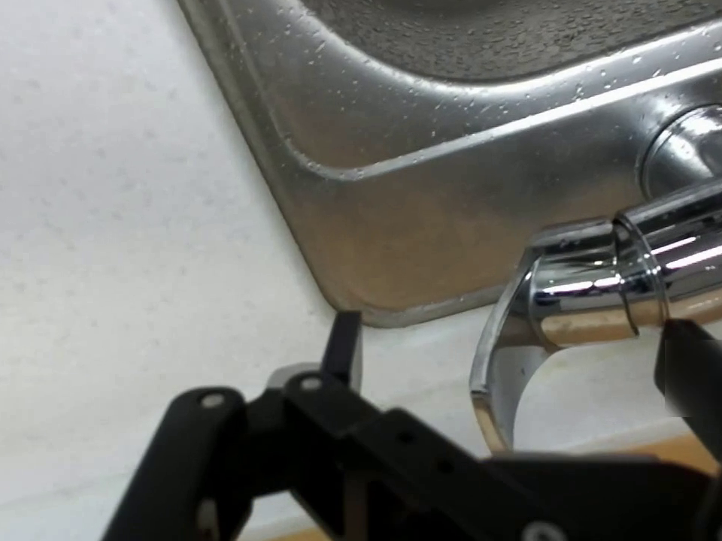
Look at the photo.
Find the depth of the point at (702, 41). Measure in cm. 22.0 cm
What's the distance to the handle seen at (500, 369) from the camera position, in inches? 7.5 in
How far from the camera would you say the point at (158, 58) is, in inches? 8.0 in
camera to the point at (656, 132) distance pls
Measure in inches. 9.4 in
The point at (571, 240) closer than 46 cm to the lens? yep
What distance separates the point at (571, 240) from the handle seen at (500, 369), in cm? 5.7 cm
